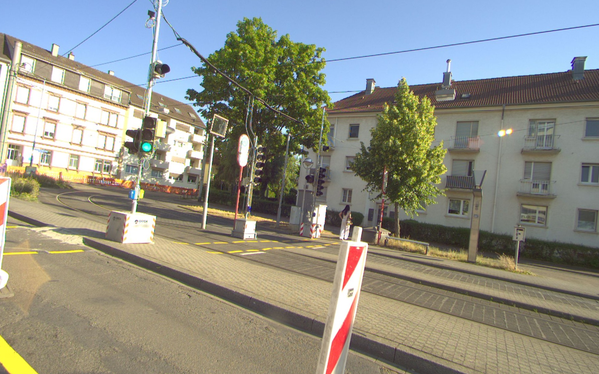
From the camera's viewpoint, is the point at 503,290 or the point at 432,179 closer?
the point at 503,290

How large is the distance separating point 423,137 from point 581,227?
15415mm

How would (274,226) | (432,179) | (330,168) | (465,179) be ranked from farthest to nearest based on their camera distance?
1. (330,168)
2. (465,179)
3. (274,226)
4. (432,179)

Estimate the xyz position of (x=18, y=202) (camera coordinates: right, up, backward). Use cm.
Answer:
(-1051, -57, -1184)

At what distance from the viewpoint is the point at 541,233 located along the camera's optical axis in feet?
68.6

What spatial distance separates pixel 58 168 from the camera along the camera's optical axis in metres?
40.2

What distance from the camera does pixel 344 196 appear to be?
28.9m

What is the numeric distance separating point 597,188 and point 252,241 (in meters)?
22.4

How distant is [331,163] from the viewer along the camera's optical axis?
97.4 ft

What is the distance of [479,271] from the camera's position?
34.7 feet

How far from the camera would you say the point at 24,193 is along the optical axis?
13.8 m

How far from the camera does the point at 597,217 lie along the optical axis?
19649mm

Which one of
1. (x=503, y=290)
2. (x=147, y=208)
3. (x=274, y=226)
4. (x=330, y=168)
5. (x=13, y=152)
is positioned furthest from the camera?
(x=13, y=152)

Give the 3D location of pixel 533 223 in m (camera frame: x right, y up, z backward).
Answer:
(16.08, -2.42, -21.35)

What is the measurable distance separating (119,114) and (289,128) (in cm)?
3660

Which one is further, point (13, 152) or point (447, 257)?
point (13, 152)

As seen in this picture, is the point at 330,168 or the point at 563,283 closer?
the point at 563,283

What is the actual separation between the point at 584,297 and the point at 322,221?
1160 cm

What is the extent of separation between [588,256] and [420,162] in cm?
1169

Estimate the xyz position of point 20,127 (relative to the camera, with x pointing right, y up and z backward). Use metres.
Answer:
(-32.69, 6.70, -37.23)

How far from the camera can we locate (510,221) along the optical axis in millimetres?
21897

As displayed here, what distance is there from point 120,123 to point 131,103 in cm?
344

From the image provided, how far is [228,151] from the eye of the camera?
3367cm
